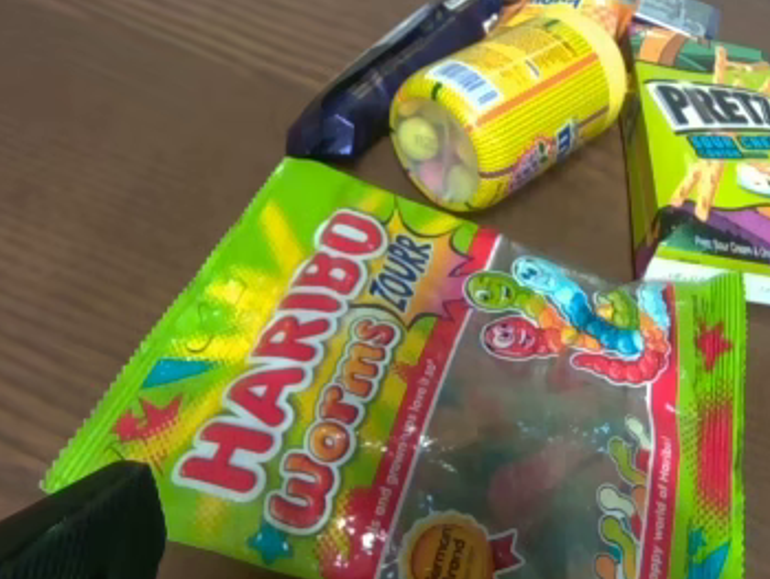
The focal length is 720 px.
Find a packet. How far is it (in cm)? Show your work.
Pixel: (425, 417)
Endpoints: (152, 331), (739, 493)
Apparent size = sqrt((739 - 152)**2 + (493 - 331)**2) = 609 px
Actual size ~ 18.4 cm
Distance = focal length * actual size / apparent size = 720 * 18.4 / 609 = 21.8 cm
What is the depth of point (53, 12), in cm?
31.7
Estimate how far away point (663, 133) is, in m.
0.30
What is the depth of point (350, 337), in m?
0.22
